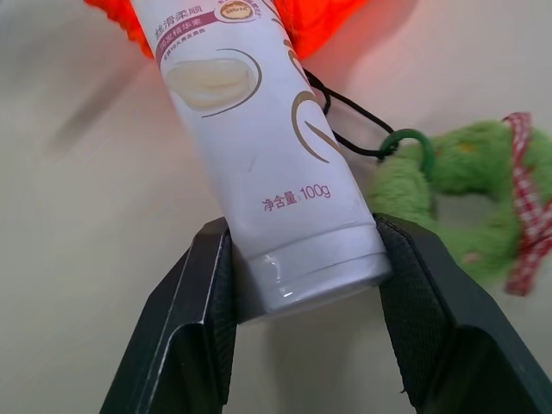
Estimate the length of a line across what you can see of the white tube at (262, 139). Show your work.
Physical span: about 3.6 cm
Opposite edges: (202, 160), (324, 118)
Span in pixels = sqrt((324 - 202)^2 + (160 - 118)^2) = 129 px
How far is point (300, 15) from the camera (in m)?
0.133
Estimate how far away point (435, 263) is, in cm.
6.7
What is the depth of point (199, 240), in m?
0.079
